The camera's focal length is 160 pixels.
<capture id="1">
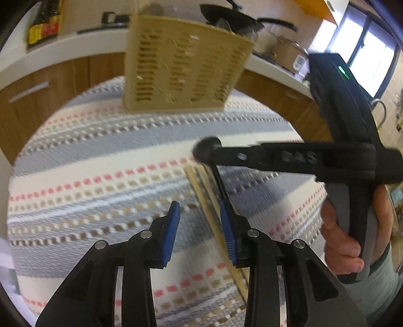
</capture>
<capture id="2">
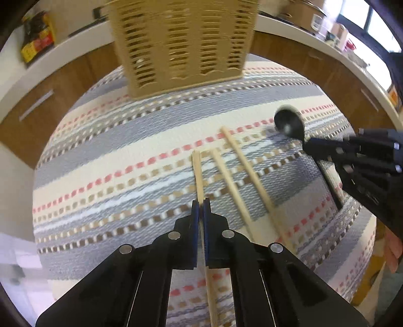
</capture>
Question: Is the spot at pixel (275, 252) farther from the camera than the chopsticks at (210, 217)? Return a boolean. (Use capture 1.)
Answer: false

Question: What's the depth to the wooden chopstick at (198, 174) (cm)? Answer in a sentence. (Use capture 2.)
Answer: Its depth is about 14.6 cm.

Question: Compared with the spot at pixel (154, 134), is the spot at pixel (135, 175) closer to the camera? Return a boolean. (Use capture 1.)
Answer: true

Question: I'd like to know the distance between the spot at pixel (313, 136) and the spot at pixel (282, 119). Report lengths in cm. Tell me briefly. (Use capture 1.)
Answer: ~63.7 cm

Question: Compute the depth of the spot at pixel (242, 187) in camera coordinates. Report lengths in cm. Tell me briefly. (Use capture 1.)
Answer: Maybe 19.1 cm.

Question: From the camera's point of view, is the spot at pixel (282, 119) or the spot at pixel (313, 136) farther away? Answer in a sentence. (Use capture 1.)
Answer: The spot at pixel (313, 136) is further away.

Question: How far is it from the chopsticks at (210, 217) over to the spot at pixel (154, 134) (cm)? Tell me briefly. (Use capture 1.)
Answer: Best guess: 12.7 cm.

